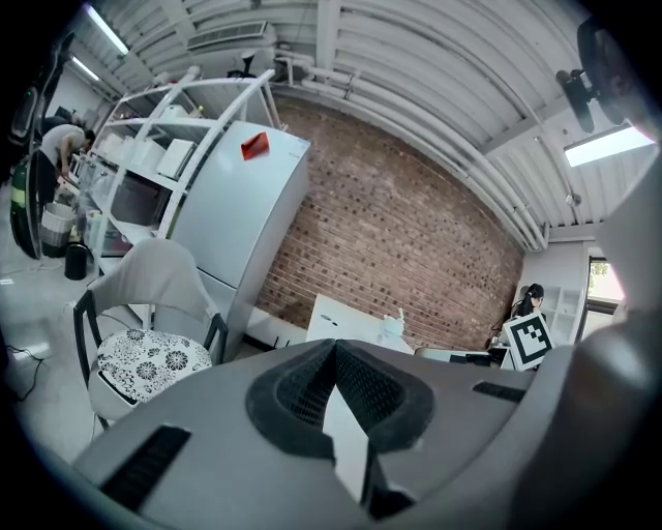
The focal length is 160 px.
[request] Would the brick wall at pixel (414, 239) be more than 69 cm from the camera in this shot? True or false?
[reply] true
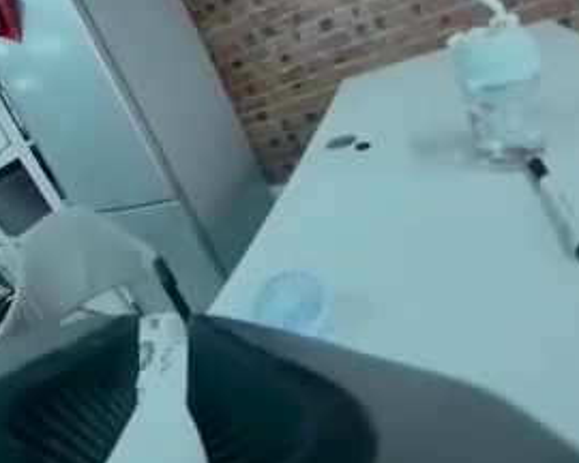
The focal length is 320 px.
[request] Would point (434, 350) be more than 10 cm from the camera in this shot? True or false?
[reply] true
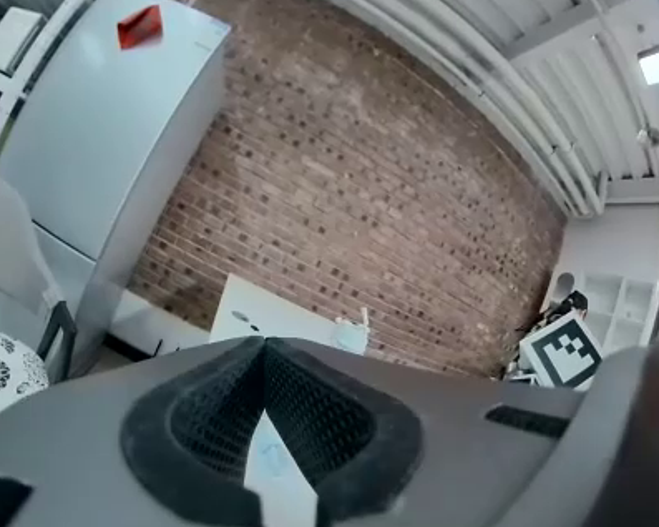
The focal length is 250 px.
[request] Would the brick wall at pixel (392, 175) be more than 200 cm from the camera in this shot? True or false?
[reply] false
